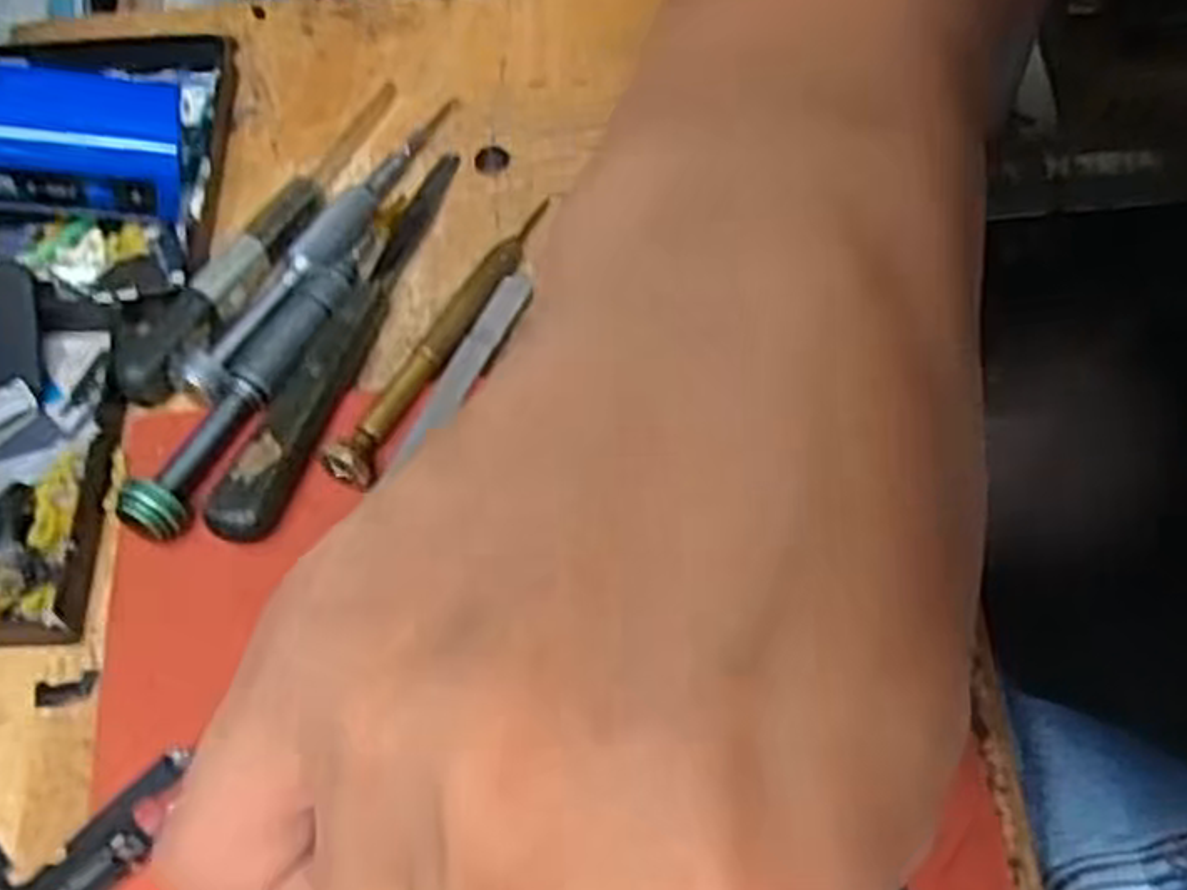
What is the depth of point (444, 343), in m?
0.330
